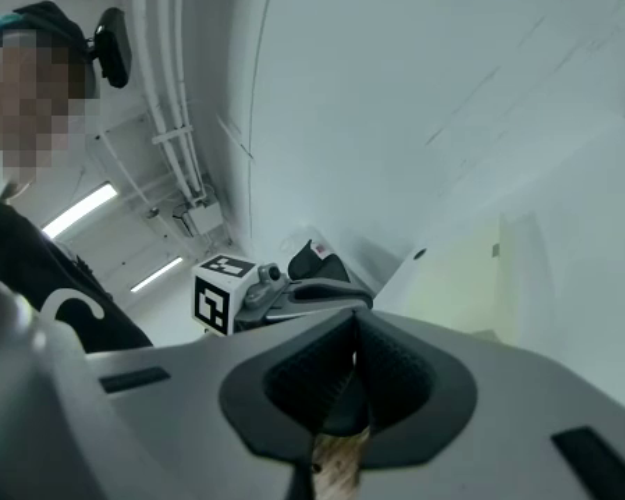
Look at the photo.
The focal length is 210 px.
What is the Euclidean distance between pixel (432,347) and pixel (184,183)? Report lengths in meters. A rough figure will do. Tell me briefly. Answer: About 3.0 meters apart.
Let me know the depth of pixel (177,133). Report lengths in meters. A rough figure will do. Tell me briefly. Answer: 1.7 meters.
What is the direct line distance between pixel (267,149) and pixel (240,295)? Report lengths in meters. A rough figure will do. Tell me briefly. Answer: They're about 1.5 meters apart.
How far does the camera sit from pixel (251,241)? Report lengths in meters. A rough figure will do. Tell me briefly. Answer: Maybe 3.9 meters.
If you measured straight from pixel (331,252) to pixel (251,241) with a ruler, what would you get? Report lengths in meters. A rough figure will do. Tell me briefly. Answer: roughly 2.5 meters
